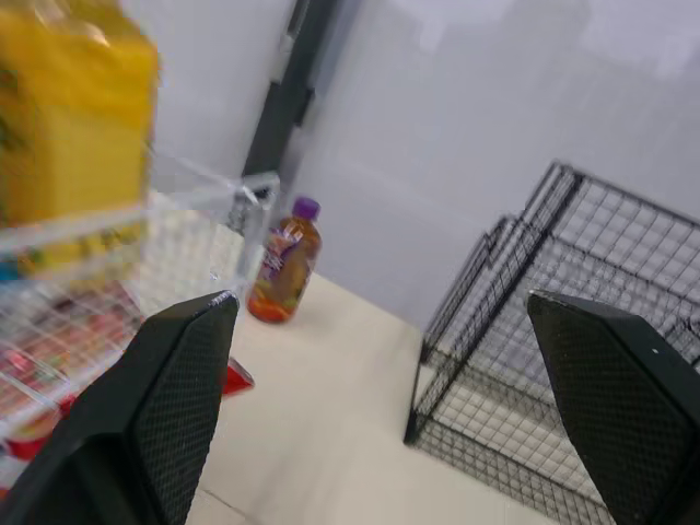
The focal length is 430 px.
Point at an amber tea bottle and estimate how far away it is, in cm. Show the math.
Position in the image: (292, 248)
Endpoints: (268, 322), (309, 198)
Span in pixels = √((309 − 268)² + (322 − 198)²) = 131 px
Actual span ≈ 15.1 cm
Distance = focal length × actual span / span in pixels = 430 × 15.1 / 131 = 49.6 cm
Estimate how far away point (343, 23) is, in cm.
70.1
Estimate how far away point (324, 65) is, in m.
0.734
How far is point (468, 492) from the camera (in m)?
0.395
